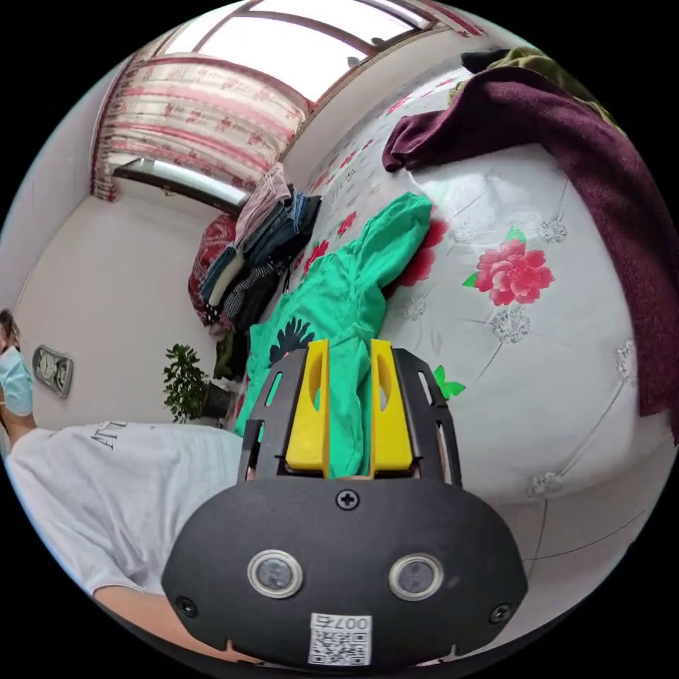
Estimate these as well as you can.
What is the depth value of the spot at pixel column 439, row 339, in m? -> 0.236 metres
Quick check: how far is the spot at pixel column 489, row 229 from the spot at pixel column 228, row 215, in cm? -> 235.3 centimetres
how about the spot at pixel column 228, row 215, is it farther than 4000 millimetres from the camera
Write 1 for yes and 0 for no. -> 0
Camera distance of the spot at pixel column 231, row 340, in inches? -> 45.7 inches
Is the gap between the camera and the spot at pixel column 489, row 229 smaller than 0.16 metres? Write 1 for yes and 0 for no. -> 0
